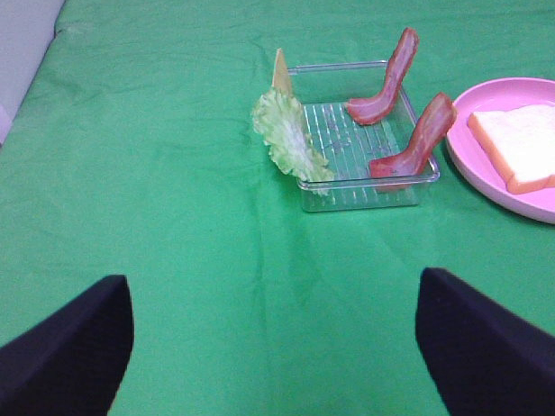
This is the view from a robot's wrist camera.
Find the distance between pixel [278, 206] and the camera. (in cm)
45.5 cm
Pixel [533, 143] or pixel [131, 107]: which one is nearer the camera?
pixel [533, 143]
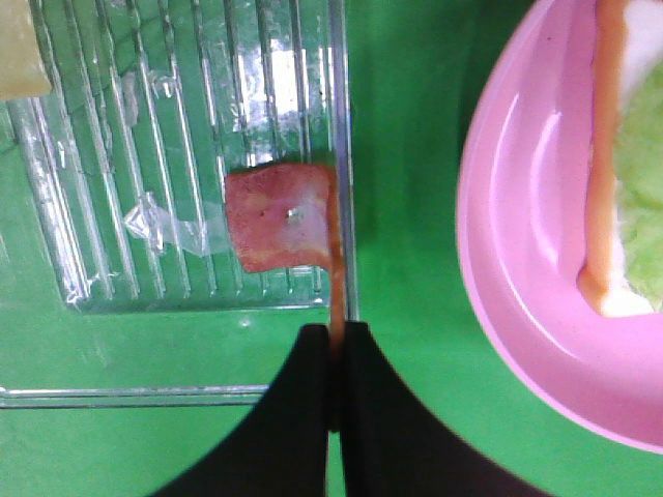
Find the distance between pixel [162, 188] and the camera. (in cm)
19.8 cm
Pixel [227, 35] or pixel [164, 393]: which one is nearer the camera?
pixel [227, 35]
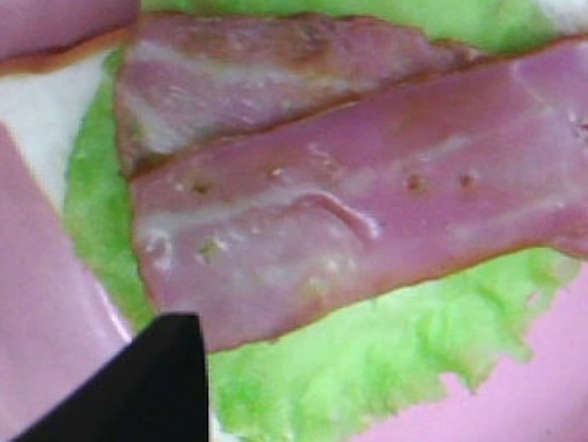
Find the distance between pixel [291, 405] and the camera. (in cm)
20.4 cm
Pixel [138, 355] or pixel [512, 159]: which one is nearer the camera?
pixel [138, 355]
